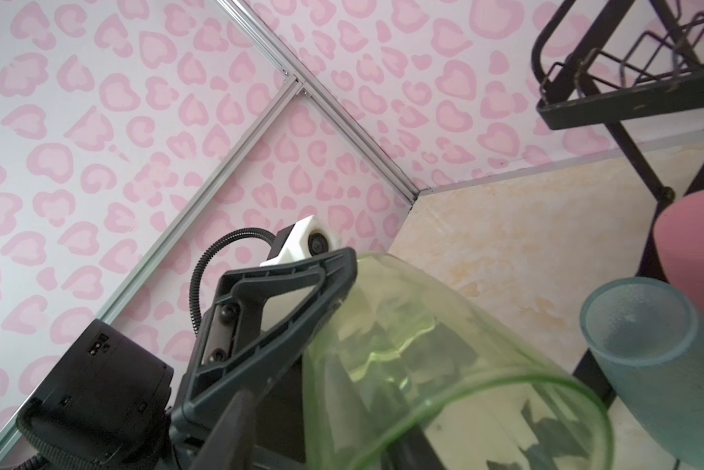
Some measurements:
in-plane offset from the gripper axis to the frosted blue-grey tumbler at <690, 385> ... Right: 21.6 centimeters, down: 8.0 centimeters.
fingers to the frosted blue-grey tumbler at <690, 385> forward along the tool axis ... 6.8 centimeters.
